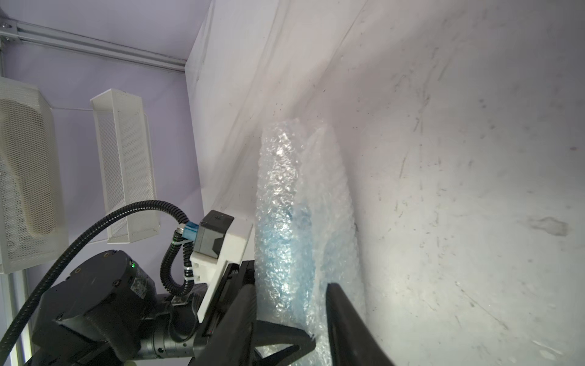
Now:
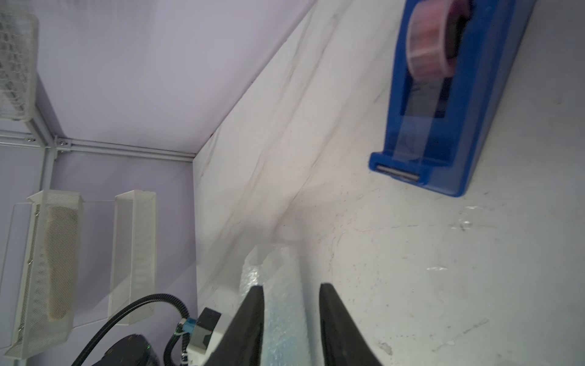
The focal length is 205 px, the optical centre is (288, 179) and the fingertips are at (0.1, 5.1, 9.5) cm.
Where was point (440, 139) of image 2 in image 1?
out of view
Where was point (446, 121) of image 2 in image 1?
out of view
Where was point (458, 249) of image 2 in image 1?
out of view
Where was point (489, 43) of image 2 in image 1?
out of view
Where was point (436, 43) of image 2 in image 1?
out of view
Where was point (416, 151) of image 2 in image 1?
out of view
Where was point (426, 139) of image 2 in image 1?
out of view
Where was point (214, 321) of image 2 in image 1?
[225, 223]
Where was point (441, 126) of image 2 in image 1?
out of view
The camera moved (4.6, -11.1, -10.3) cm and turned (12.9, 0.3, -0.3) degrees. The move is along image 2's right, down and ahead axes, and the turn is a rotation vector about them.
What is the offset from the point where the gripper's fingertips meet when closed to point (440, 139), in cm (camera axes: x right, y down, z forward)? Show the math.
In image 1: out of view, so can't triangulate
Estimated depth ≈ 14.2 cm
Right of the camera ≈ 10.5 cm
Down from the camera ≈ -2.6 cm
Offset = (right, down, depth) - fingertips = (10.5, -2.6, 14.2) - (0.1, 5.1, 9.5) = (10.4, -7.7, 4.7) cm
Would the fingertips close on that exact spot? no
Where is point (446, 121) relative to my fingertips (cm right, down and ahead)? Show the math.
In image 1: out of view, so can't triangulate
Estimated depth ≈ 13.7 cm
Right of the camera ≈ 10.6 cm
Down from the camera ≈ -3.6 cm
Offset = (right, down, depth) - fingertips = (10.6, -3.6, 13.7) - (0.1, 5.1, 9.5) = (10.5, -8.7, 4.2) cm
Would the fingertips close on that exact spot? no
